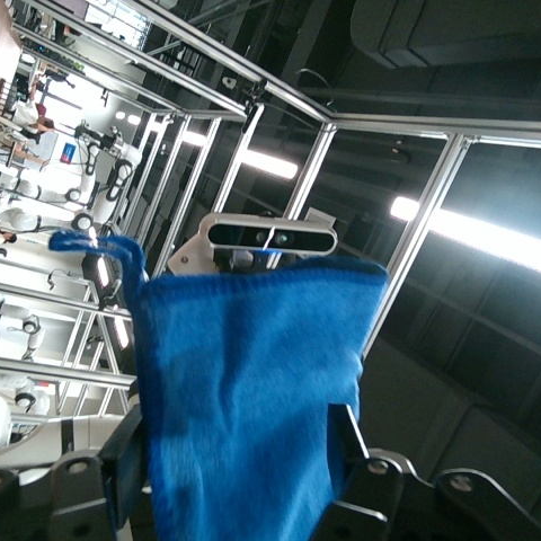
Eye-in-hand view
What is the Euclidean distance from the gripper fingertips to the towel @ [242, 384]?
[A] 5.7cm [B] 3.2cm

B

